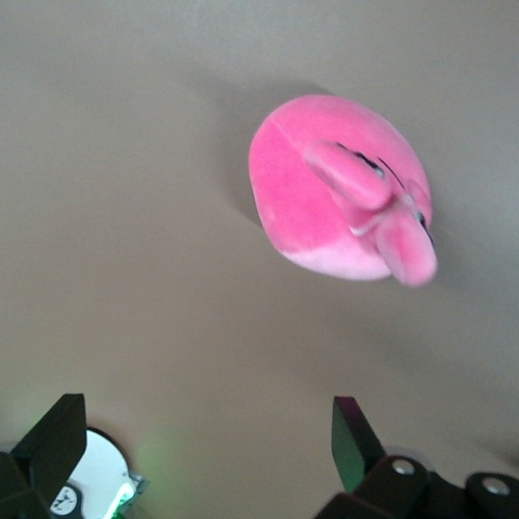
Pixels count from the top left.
<question>How far laterally do the gripper fingers have to travel to be aligned with the pink toy near 342,188?</question>
<answer>right by 7.9 cm</answer>
<question>wrist cam: the pink toy near 342,188 above or below the jaws' center line, how far</question>
<answer>up by 10.1 cm</answer>
<question>Let me know the depth of the pink toy near 342,188.</question>
<answer>27.0 cm</answer>
